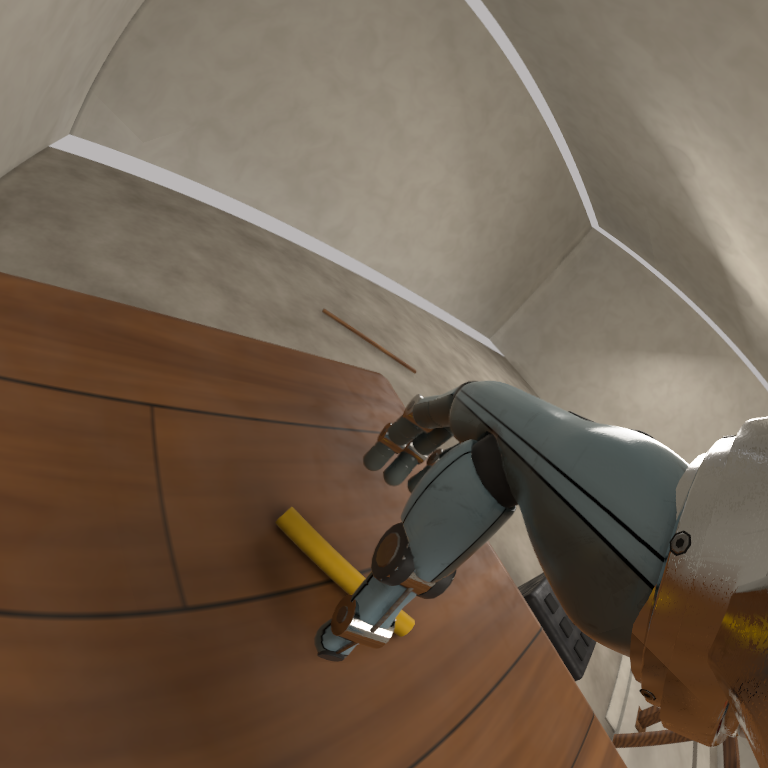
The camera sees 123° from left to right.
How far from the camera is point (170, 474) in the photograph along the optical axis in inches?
6.37

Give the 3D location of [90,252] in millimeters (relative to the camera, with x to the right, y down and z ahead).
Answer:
(-1445, -647, 1254)

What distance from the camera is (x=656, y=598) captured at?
3.7cm

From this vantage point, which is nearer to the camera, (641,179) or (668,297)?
(641,179)

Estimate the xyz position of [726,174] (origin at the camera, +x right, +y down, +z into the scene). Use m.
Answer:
(3.498, -2.140, 1.962)

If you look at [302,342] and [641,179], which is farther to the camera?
[641,179]

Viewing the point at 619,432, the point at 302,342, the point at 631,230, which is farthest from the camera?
the point at 631,230

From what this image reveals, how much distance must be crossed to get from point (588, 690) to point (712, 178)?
472.8 centimetres

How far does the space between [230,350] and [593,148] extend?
19.931 ft

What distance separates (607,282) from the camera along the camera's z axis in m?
6.149

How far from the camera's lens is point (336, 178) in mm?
3693

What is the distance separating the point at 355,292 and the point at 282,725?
141.92 inches

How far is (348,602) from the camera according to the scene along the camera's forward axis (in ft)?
0.389

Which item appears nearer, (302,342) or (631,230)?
(302,342)

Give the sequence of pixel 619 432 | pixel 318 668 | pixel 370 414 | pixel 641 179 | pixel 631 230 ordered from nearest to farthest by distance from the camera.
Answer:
pixel 619 432 → pixel 318 668 → pixel 370 414 → pixel 641 179 → pixel 631 230

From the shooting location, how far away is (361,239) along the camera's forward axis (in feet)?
14.830

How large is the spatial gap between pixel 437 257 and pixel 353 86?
2.991 metres

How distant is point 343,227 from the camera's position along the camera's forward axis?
167.66 inches

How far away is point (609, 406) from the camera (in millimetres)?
5865

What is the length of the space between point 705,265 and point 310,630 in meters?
6.440

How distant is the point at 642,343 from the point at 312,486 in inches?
289.31

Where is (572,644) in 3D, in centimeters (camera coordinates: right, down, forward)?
(75.1, 103.8, 101.6)

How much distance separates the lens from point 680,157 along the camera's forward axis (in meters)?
2.444
